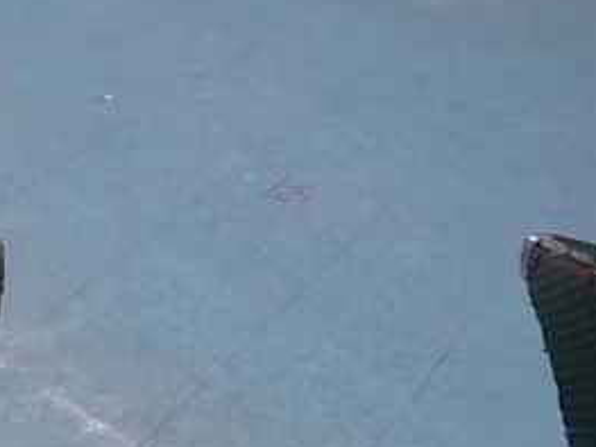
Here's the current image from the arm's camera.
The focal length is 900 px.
how far away is the spot at pixel 134,389 from the camera in this shot
In mm, please. Format: JSON
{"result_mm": 217}
Find the distance between the spot at pixel 150,98 and the spot at pixel 193,223. In mm, please. Format: JSON
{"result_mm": 64}
distance from camera to the spot at pixel 150,98 in mm? Format: JSON
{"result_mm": 306}
Could you tell me how far apart the spot at pixel 479,94 and the spot at pixel 134,389 really are in mm? Format: JSON
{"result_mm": 191}
Calculate the distance from the spot at pixel 279,307 to the spot at pixel 590,60. In mm, please. Format: JSON
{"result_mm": 208}
What's the distance from my viewpoint to the spot at pixel 479,94 in mm? Format: JSON
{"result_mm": 348}
am i right that the spot at pixel 590,60 is further from camera than the spot at pixel 279,307
Format: JSON
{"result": true}
